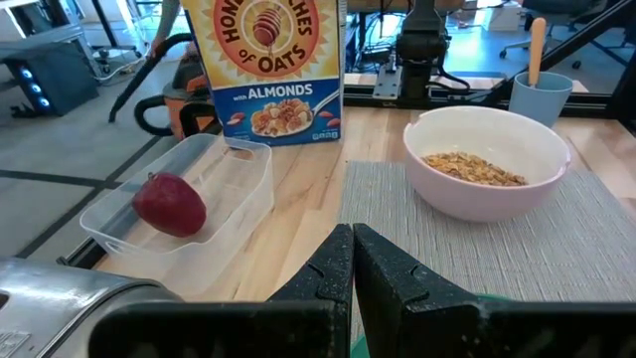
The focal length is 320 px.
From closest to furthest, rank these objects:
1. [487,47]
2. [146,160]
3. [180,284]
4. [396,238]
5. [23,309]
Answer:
[23,309]
[180,284]
[396,238]
[146,160]
[487,47]

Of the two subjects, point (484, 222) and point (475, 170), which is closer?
point (484, 222)

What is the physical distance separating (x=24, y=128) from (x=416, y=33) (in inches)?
130.18

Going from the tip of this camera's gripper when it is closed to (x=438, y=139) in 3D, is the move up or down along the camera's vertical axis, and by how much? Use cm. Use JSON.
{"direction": "up", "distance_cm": 8.0}

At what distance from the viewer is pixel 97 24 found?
3.739 meters

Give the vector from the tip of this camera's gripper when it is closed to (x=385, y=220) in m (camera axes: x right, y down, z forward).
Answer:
(0.073, 0.030, 0.307)

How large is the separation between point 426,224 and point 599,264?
18.2cm

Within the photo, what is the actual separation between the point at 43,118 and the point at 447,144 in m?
3.477

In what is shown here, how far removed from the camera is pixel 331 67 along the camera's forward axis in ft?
1.579

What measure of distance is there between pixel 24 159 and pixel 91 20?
2337mm

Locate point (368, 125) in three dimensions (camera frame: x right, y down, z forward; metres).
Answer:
(0.090, -0.107, 0.612)

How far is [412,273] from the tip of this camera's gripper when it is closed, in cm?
4.2

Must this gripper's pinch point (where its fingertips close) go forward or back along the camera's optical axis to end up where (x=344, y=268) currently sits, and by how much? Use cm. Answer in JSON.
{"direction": "back", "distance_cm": 3.8}

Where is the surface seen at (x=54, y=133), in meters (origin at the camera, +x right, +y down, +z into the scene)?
(-2.107, -0.382, 2.513)

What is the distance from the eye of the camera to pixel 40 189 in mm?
1933

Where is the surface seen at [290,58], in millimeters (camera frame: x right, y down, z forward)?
(-44, -181, 469)

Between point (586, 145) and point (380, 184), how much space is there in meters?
0.355

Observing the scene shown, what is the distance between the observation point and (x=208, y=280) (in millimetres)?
351

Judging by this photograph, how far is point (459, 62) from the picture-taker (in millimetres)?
3191

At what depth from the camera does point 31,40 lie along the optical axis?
2.806 m

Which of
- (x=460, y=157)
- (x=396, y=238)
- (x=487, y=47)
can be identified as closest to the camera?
(x=396, y=238)

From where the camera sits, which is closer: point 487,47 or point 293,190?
point 293,190

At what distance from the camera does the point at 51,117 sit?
2.753m

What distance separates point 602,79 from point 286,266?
11.762 ft

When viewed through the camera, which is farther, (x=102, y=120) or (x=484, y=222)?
(x=102, y=120)

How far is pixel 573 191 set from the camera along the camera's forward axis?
43.5 centimetres

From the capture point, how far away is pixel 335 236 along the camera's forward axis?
0.308 ft
